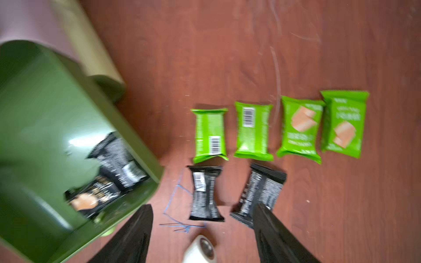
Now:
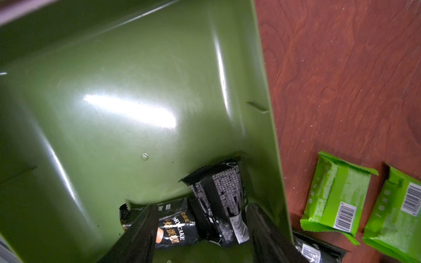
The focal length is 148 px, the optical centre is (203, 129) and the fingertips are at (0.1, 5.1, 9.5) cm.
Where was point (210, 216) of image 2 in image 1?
[114, 173]
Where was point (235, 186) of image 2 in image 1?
[122, 147]
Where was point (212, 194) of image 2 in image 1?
[109, 158]
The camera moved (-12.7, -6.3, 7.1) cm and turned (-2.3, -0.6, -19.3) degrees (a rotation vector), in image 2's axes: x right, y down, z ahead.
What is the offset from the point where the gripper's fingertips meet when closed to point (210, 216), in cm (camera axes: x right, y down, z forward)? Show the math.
Same point in image 1: (114, 173)
Lens distortion: small
With the camera's turn undone = (114, 173) rotated by (2.3, 0.6, 19.3) degrees = (108, 135)
Disparity in x = 108 - 210 = -102 px
Pixels from centre = 108 - 203 = -95 px
Depth = (focal length × move right - pixels from centre × move ahead) / disparity = (148 × (-12.7) - (-95) × 7.1) / (-102) = (-1879.6 - (-674.5)) / (-102) = -1205.1 / (-102) = 11.8 cm
Right of the camera ≈ 0.5 cm
Down from the camera ≈ 6.4 cm
Offset = (right, down, depth) - fingertips = (0.5, 6.4, 11.8) - (0.1, 5.1, 9.5) = (0.4, 1.3, 2.3) cm
Between the fingers? no
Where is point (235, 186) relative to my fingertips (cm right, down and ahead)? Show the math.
Same point in image 1: (122, 147)
Lens distortion: small
With the camera's turn undone = (122, 147) rotated by (2.3, 0.6, 19.3) degrees = (124, 114)
Disparity in x = 124 - 235 = -111 px
Pixels from centre = 124 - 203 = -79 px
Depth = (focal length × move right - pixels from centre × move ahead) / disparity = (148 × (-12.7) - (-79) × 7.1) / (-111) = (-1879.6 - (-560.9)) / (-111) = -1318.7 / (-111) = 11.9 cm
Right of the camera ≈ 2.5 cm
Down from the camera ≈ 4.3 cm
Offset = (right, down, depth) - fingertips = (2.5, 4.3, 11.9) - (0.1, 5.1, 9.5) = (2.4, -0.8, 2.4) cm
Between the fingers? no
